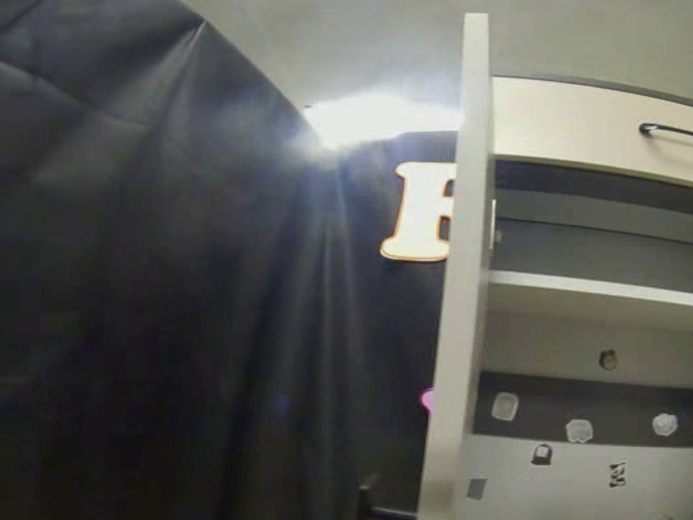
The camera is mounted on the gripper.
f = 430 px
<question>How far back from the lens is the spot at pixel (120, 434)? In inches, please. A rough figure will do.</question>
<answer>The camera is 18 in from the spot at pixel (120, 434).</answer>
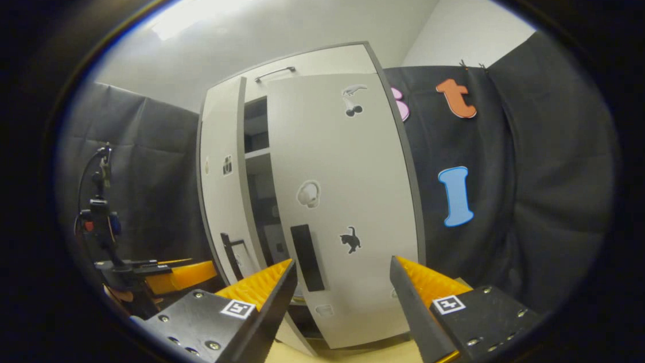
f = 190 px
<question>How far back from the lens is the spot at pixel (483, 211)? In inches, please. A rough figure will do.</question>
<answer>The camera is 24 in from the spot at pixel (483, 211).</answer>
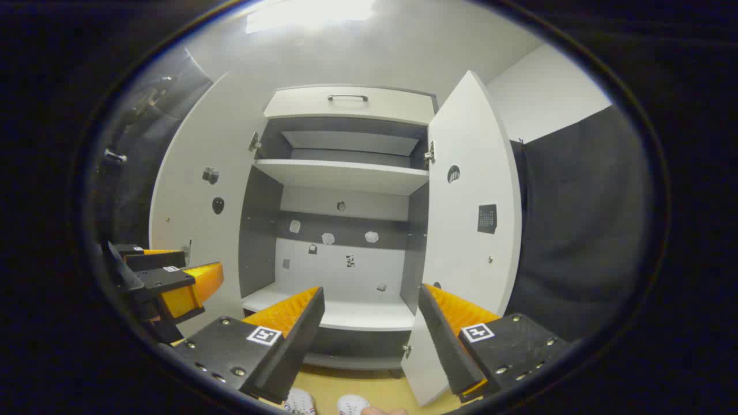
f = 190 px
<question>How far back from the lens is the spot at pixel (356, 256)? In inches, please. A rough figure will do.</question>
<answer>The camera is 26 in from the spot at pixel (356, 256).</answer>
